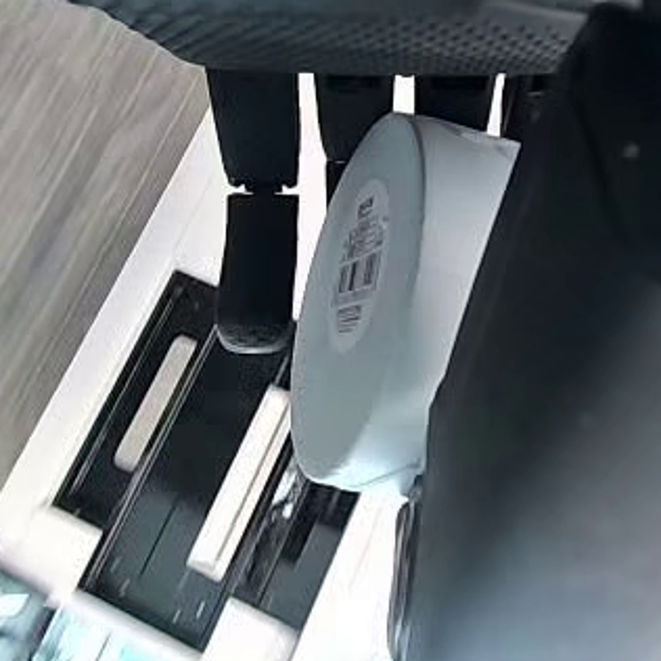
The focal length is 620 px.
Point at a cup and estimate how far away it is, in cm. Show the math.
Position in the image: (383, 308)
Endpoints: (331, 485), (440, 120)
Span in pixels = sqrt((440 - 331)**2 + (485 - 120)**2) = 381 px
Real span ~ 6.4 cm
Distance = focal length * real span / span in pixels = 620 * 6.4 / 381 = 10.4 cm
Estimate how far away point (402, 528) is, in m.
0.088
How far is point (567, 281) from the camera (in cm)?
5.2
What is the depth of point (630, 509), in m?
0.057
